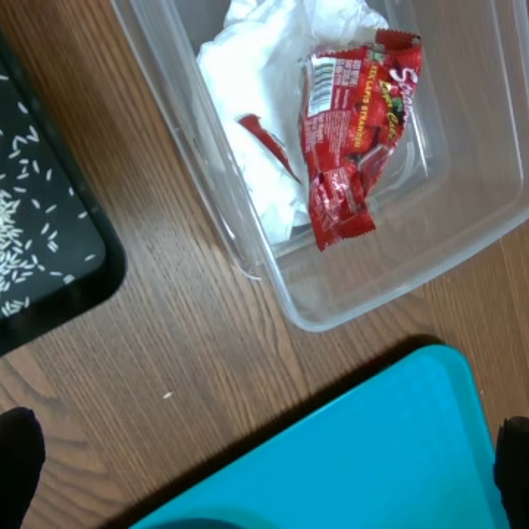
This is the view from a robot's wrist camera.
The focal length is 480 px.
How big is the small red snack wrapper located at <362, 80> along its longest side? 4.5 inches.
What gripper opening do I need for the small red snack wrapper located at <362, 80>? 2.4 inches.
